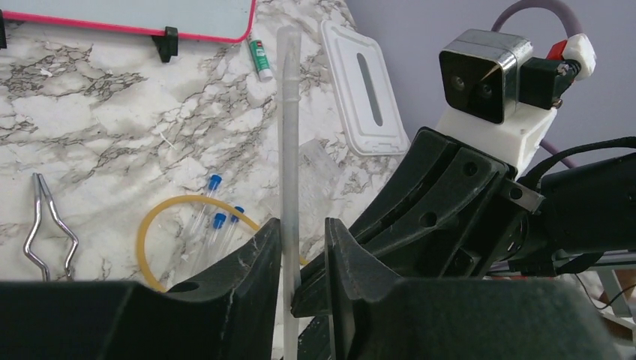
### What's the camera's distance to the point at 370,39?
30.4 in.

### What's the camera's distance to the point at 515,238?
7.6 in.

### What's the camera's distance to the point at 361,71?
27.6 in.

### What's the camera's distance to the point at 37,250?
10.7 in.

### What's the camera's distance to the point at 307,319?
17.9 in.

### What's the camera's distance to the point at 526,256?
9.5 in.

